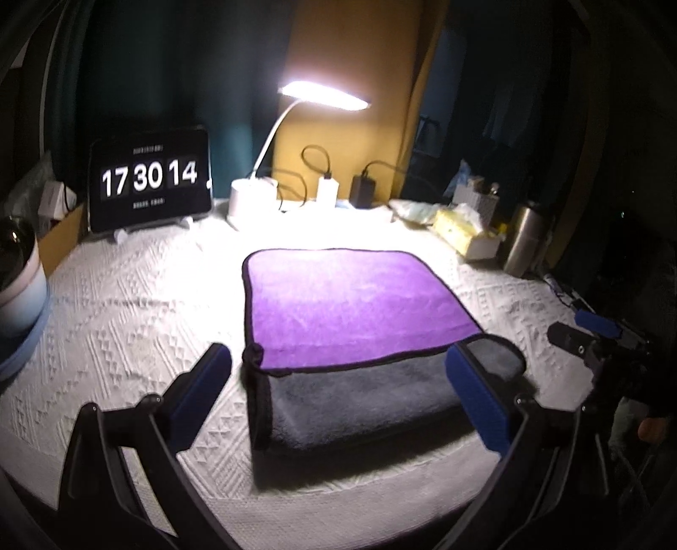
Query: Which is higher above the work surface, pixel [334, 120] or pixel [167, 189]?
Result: Pixel [334, 120]
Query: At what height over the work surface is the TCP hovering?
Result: 10.9 centimetres
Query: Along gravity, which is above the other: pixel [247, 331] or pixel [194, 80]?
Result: Pixel [194, 80]
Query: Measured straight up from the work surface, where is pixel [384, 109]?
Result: 24.6 centimetres
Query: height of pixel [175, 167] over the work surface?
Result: 9.8 centimetres
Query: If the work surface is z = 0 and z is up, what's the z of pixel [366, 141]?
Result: 16.6 centimetres
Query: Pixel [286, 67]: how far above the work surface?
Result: 30.1 centimetres
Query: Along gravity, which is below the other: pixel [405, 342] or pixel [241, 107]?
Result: Pixel [405, 342]
